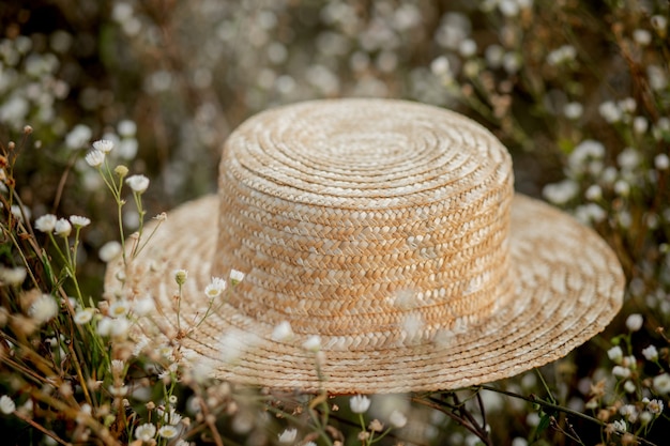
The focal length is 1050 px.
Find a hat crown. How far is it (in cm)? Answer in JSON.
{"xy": [364, 221], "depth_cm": 60.8}
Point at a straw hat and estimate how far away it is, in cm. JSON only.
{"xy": [371, 258], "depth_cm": 61.8}
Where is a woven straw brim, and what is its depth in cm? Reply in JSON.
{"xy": [453, 362], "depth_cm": 61.8}
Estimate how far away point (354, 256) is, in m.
0.62
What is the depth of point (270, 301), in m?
0.64
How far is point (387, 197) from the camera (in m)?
0.62
